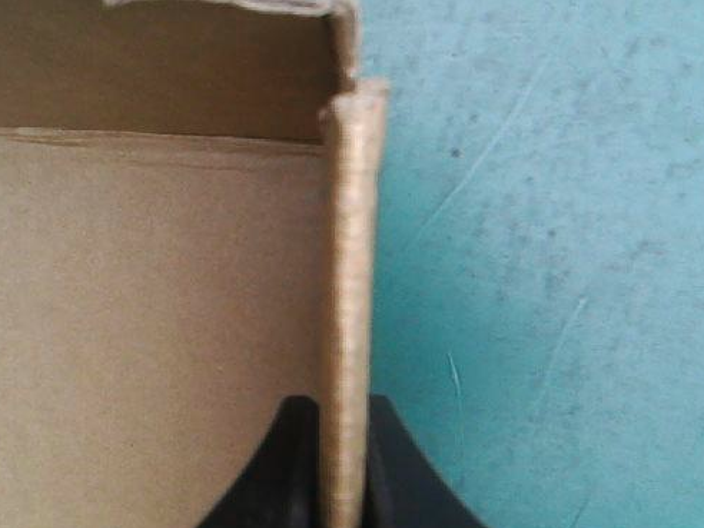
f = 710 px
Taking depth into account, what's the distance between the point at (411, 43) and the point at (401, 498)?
0.112 meters

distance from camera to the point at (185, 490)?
0.173 meters

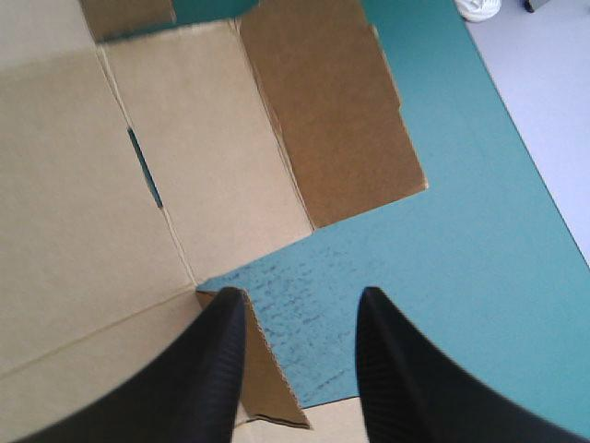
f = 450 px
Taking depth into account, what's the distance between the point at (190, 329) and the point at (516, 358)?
0.414 meters

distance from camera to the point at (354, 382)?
0.363 meters

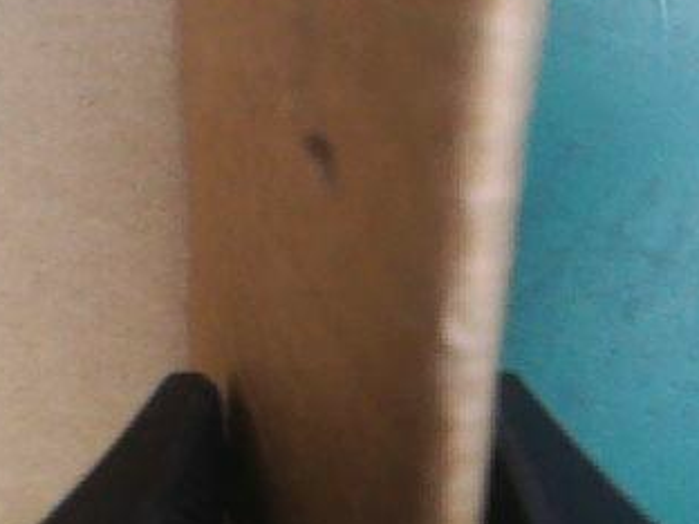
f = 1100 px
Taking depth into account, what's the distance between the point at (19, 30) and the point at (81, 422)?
0.067 meters

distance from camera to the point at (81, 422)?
0.189 meters

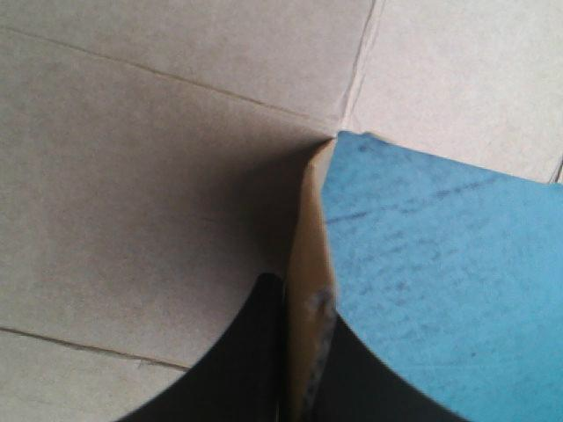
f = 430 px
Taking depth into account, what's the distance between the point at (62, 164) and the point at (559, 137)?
0.184 meters

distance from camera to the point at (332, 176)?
0.162 meters

